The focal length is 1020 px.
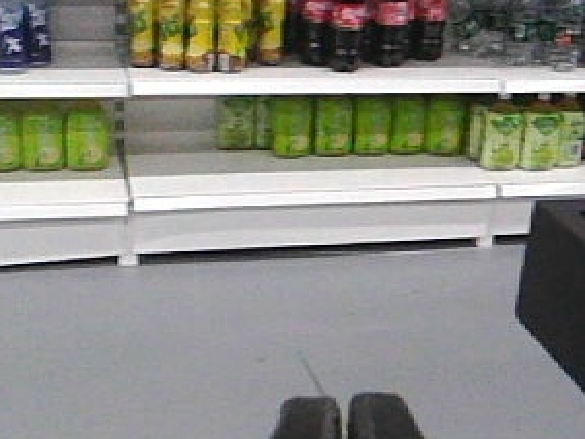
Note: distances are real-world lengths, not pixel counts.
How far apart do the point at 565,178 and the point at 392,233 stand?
49.7 cm

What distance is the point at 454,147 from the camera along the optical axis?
271.1 cm

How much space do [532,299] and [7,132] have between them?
6.047ft

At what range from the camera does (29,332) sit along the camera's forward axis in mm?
2080

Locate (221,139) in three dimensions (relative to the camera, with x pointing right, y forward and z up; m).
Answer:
(-0.186, 2.666, 0.209)

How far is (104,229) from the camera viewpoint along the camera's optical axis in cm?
234.5

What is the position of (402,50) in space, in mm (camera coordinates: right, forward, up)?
(272, 2512, 418)

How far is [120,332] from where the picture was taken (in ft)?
6.877

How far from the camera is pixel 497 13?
2.658 m

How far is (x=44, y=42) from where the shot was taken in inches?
92.60

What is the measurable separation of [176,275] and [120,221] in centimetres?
17.5

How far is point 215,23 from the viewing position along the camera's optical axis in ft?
7.751

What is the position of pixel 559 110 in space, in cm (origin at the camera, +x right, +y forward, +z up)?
(68.6, 260.0, 28.1)

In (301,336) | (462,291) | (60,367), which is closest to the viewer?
(60,367)

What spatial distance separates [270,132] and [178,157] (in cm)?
24.7

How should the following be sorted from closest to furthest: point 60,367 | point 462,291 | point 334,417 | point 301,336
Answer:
point 334,417 → point 60,367 → point 301,336 → point 462,291

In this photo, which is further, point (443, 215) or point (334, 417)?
point (443, 215)

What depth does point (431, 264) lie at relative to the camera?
8.093ft

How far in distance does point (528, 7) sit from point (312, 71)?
592mm

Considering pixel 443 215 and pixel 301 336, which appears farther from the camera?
pixel 443 215

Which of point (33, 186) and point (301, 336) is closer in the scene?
point (301, 336)

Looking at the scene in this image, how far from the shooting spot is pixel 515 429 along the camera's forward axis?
183.4 centimetres

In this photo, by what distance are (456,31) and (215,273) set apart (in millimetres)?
932
